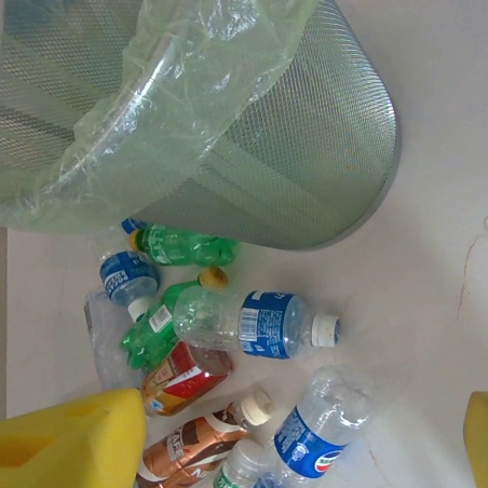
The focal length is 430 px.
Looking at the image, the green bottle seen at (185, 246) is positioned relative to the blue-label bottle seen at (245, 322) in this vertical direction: up.
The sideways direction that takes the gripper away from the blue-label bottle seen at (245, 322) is right.
